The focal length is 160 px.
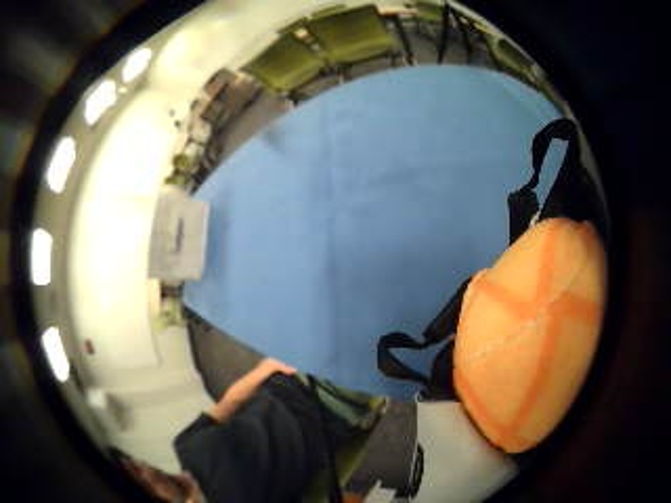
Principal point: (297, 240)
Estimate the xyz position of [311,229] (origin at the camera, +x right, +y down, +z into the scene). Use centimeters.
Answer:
(1.7, -1.5, 20.9)

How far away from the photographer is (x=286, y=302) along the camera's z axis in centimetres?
21.9

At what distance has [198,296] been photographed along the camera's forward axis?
426 millimetres

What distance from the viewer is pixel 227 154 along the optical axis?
235.0 centimetres

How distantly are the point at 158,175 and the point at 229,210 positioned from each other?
11.049ft

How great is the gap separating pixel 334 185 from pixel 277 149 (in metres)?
0.156

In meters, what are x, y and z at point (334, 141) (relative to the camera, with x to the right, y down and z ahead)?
(0.051, -0.140, 0.203)

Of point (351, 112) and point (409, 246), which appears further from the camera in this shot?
point (351, 112)

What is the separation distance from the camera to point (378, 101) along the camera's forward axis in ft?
0.545

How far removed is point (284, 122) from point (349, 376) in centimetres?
43.3

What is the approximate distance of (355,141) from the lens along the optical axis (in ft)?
0.600

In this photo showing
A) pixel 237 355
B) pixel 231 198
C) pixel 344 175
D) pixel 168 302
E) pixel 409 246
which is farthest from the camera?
pixel 168 302

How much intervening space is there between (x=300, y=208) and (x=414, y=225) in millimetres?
143

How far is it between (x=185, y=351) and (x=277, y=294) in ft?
10.153

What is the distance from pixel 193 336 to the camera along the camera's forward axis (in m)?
2.189

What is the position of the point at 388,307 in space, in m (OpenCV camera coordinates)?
(0.088, 0.065, 0.139)

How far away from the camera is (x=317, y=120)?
230mm

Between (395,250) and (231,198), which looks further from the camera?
(231,198)

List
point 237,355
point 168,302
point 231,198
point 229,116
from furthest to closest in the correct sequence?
point 229,116
point 168,302
point 237,355
point 231,198

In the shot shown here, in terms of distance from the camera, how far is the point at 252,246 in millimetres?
281

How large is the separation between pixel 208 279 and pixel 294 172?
34.2cm

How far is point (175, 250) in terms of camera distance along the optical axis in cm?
35.5

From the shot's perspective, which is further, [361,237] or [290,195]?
[290,195]
